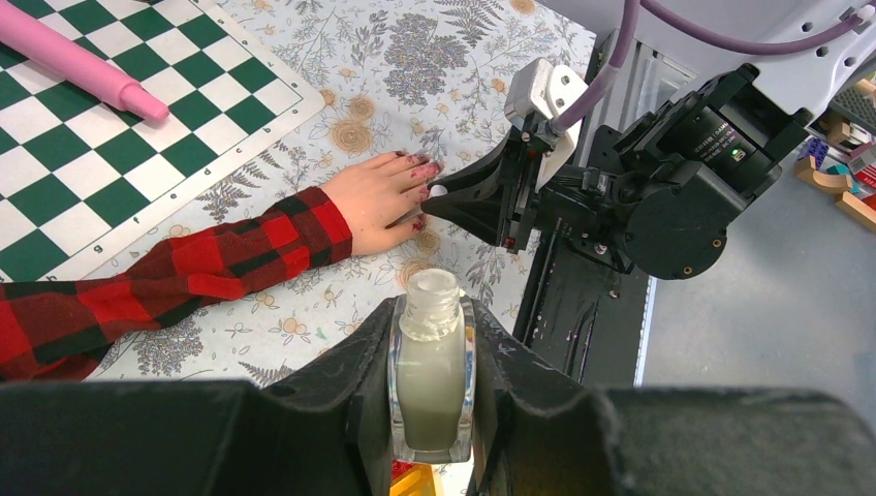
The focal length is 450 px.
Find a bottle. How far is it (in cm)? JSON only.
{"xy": [430, 398], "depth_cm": 10.6}
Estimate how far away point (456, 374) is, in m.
0.106
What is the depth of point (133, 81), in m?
0.405
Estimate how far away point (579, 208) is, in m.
0.333
